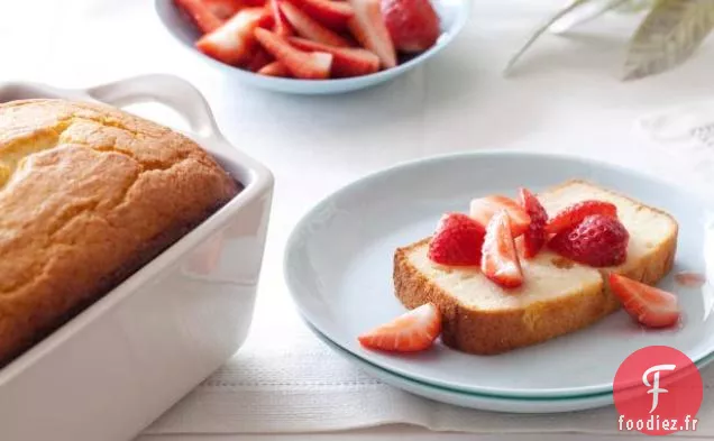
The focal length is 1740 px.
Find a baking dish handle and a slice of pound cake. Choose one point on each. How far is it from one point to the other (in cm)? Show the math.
Baking dish handle: pixel (162, 95), depth ≈ 74.8 cm
Slice of pound cake: pixel (540, 277), depth ≈ 73.3 cm
Offset in the image plane ≈ 17.9 cm
Depth offset = 74.8 - 73.3 = 1.5 cm
Total distance = √(offset in the image plane² + depth offset²) = √(17.9² + 1.5²) = 18.0 cm
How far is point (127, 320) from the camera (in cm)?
62.9
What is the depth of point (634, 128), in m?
0.899
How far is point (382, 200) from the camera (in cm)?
81.4
